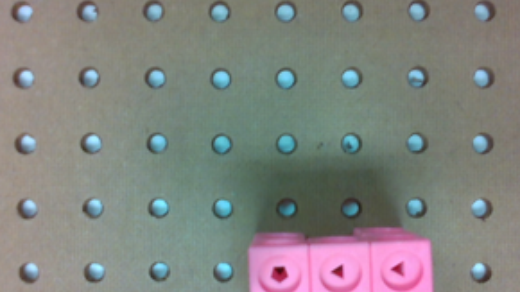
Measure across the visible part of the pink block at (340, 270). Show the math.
Physical size ≈ 1.8 cm
Endpoints: (311, 270), (368, 270)
Apparent size = 368 - 311 = 57 px
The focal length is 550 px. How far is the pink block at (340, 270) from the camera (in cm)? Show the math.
Distance = focal length × physical size / apparent size = 550 × 1.8 / 57 = 17.4 cm
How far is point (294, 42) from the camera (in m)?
0.213
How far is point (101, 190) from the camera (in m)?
0.216
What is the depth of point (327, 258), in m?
0.178
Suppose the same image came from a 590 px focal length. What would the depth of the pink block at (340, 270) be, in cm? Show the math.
Distance = focal length × physical size / apparent size = 590 × 1.8 / 57 = 18.6 cm
